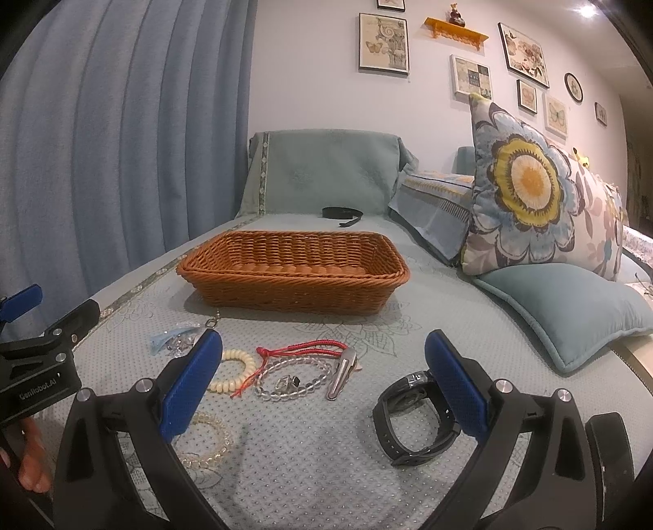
(1) Checking: how far is the silver hair clip at 342,373 from my camera right now (mm)? Reply in plain English.
Solution: Looking through the camera, the silver hair clip at 342,373 is about 203 millimeters away.
(2) In the actual world, the spot at 292,112 is how far from the silver hair clip at 342,373 (mm)? Reply in plain English.
Solution: A string stretched from the spot at 292,112 to the silver hair clip at 342,373 would measure 1412 millimeters.
(3) Next, the distance between the brown wicker basket at 294,294 and the spot at 500,111. Use mm. Reply in plain English.
Solution: Measured point to point, the brown wicker basket at 294,294 and the spot at 500,111 are 517 millimeters apart.
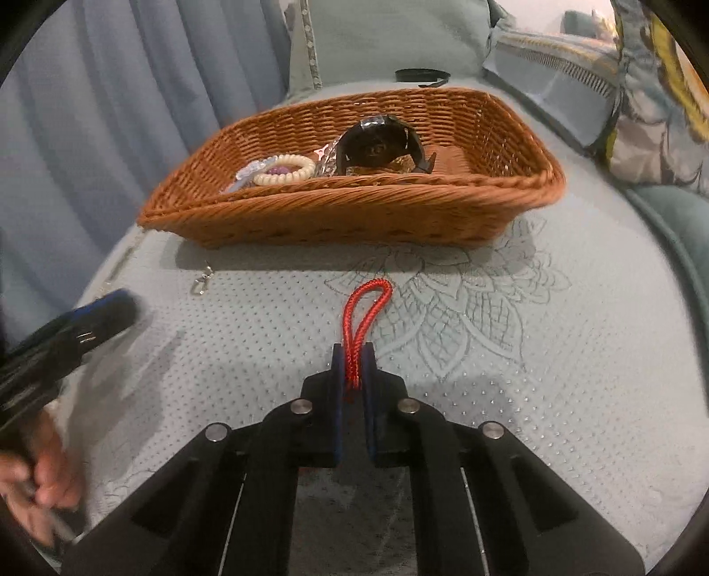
(4) Checking: how far is the spot at 359,61 from my camera right now (mm)? Reply in plain English.
Solution: Looking through the camera, the spot at 359,61 is about 732 millimeters away.
(5) In the actual world, the spot at 314,236 is how far from the spot at 508,411 (mm)? Reply in plain English.
Solution: A string stretched from the spot at 314,236 to the spot at 508,411 would measure 145 millimeters.
(6) Next, the distance between the spot at 191,242 and the spot at 359,61. Use mm. Reply in plain English.
Solution: Measured point to point, the spot at 191,242 and the spot at 359,61 are 941 millimeters apart.
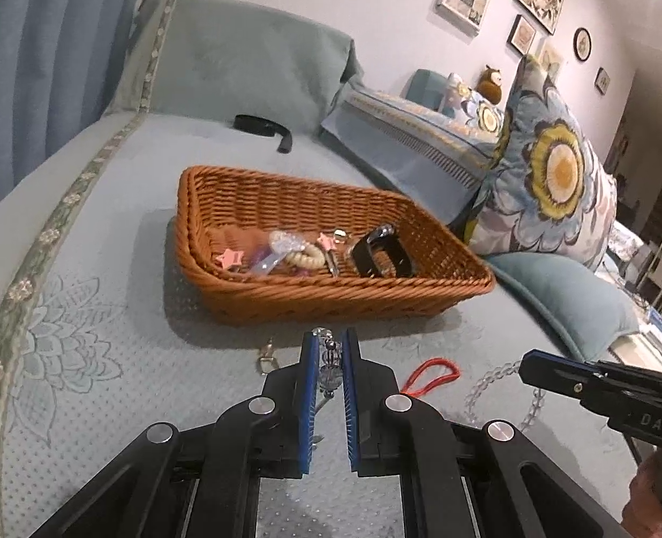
(7) Checking: how far is the spot at 200,389 from my camera right now (mm)? Reply in plain English.
Solution: Looking through the camera, the spot at 200,389 is about 179 millimeters away.
(8) In the actual world, the spot at 200,389 is how far from the black strap at 261,126 (mm)? Reply in plain English.
Solution: A string stretched from the spot at 200,389 to the black strap at 261,126 would measure 913 millimeters.
(9) Next, the distance between the spot at 129,181 and the floral pillow at 546,184. Use mm. Reply in plain English.
Solution: Measured point to point, the spot at 129,181 and the floral pillow at 546,184 are 646 millimeters apart.
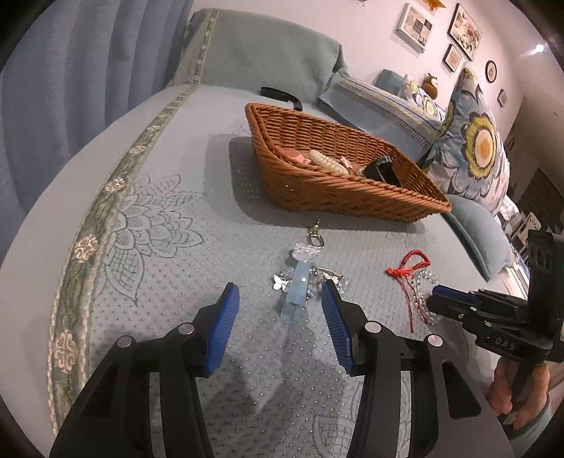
(10) Checking: how far is the pale blue charm keychain at 298,282 from my camera right now (mm)? Reply in plain English.
Solution: Looking through the camera, the pale blue charm keychain at 298,282 is about 142 millimeters away.
(11) In the actual world, the spot at 281,210 is how far from the pale blue charm keychain at 298,282 (mm)? Reply in plain English.
Solution: A string stretched from the spot at 281,210 to the pale blue charm keychain at 298,282 would measure 89 millimeters.
(12) Next, the distance between the spot at 452,310 and the spot at 262,214. Use mm. Reply in plain English.
Solution: Measured point to point, the spot at 452,310 and the spot at 262,214 are 199 millimeters apart.
